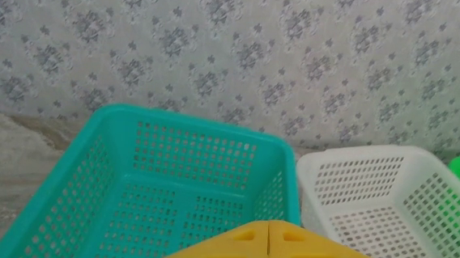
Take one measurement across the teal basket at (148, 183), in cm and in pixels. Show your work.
Real span ≈ 26.7 cm
Edge pixels: (25, 209), (298, 209)
Span in the image = 298 - 25 = 273 px
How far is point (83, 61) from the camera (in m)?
0.472
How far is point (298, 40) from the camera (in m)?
0.491
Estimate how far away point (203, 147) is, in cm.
44.7
